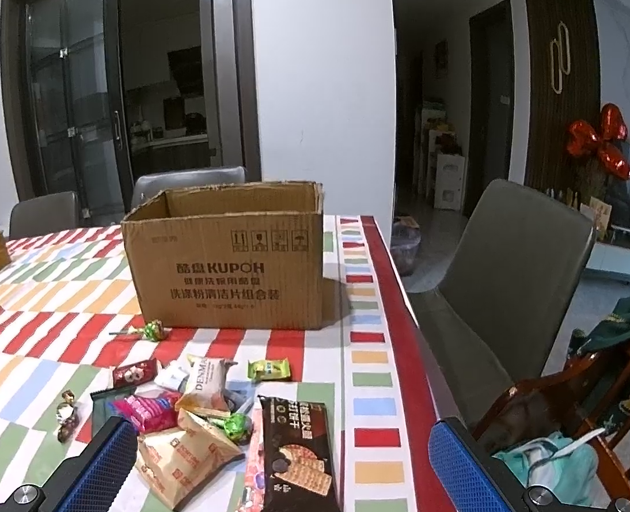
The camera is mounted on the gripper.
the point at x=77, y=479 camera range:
5.9 centimeters
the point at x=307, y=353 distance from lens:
38.0 centimeters
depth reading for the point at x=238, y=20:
127.3 centimeters
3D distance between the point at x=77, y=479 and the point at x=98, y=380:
33.2 centimeters
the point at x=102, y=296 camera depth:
50.0 centimeters
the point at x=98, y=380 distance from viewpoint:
32.4 centimeters
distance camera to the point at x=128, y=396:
26.8 centimeters
